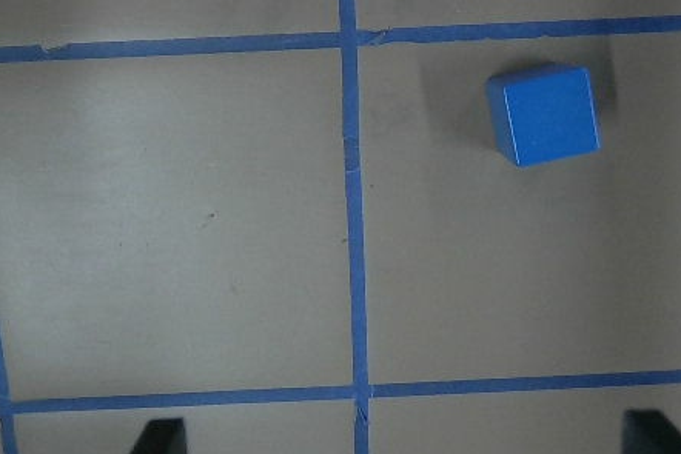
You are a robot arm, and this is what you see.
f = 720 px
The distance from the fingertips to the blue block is 28.2 centimetres.
